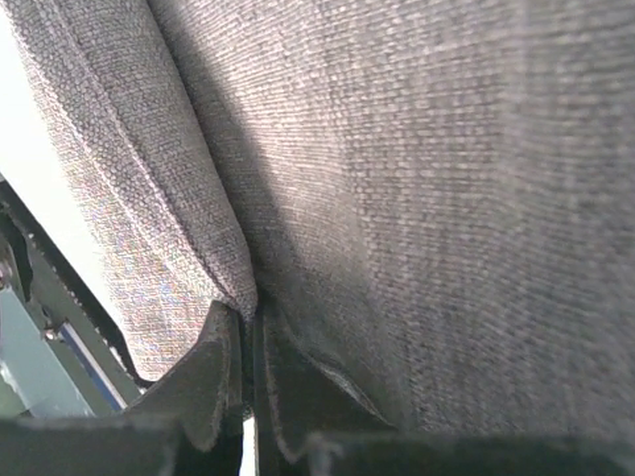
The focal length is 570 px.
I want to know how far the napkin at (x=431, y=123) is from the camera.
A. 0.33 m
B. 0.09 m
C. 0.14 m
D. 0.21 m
B
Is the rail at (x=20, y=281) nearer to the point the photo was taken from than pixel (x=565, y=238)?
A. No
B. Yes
A
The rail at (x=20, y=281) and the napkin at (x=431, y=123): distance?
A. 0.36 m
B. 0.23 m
A
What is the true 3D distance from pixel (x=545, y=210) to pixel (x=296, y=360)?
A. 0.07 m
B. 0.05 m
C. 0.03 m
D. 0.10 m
B
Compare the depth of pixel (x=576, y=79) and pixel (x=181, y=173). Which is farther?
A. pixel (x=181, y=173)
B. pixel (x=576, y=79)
A
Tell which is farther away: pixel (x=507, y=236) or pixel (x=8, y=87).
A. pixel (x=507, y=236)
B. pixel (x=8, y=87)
B
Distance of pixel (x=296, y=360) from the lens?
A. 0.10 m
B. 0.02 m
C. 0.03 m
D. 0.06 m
A
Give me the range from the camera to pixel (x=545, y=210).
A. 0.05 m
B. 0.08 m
B
